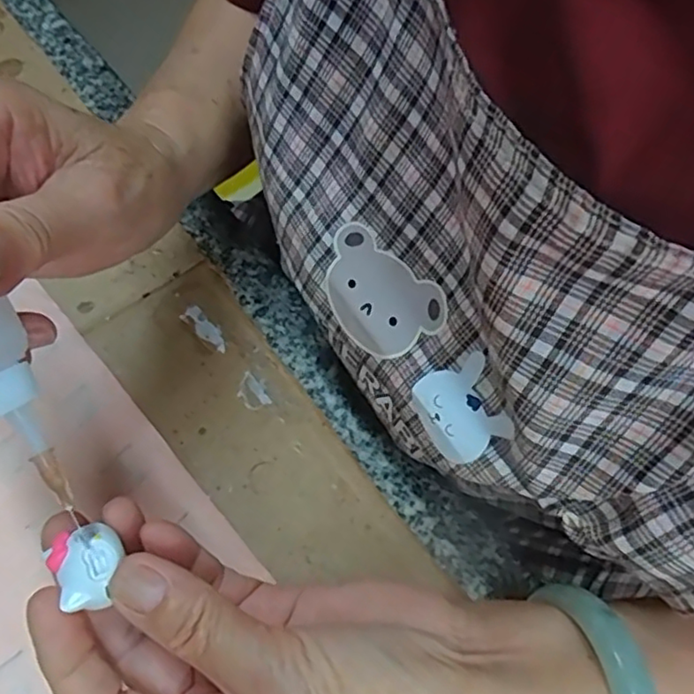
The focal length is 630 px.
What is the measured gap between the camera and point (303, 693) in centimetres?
15.7

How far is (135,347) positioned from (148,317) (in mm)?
19

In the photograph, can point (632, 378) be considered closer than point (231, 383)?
Yes

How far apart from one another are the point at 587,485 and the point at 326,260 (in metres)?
0.117

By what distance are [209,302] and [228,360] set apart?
36 millimetres

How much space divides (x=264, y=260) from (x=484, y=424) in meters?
0.179

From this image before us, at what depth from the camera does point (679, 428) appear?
0.558 ft

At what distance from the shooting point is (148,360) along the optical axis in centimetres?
30.8

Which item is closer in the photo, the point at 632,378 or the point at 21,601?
the point at 632,378

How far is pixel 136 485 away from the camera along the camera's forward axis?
27.2 cm

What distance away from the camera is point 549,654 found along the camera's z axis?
7.46 inches

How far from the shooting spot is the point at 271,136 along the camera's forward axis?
0.797ft

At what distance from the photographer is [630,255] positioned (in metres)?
0.143

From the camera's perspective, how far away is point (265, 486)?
0.280m

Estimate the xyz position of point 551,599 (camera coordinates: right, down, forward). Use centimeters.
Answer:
(6.6, 8.2, 21.2)

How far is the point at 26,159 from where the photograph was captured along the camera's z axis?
0.176m

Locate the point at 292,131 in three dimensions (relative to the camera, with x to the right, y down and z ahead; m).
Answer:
(-0.021, -0.080, 0.235)

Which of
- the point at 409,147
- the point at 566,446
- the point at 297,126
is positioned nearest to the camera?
the point at 566,446

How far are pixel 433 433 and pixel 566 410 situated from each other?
0.056 metres

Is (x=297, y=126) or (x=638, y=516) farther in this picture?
(x=297, y=126)

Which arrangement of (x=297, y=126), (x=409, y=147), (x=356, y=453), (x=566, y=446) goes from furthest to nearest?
1. (x=356, y=453)
2. (x=297, y=126)
3. (x=409, y=147)
4. (x=566, y=446)

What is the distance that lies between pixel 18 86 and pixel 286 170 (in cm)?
9.9

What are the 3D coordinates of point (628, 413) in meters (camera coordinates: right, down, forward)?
(0.074, 0.018, 0.176)
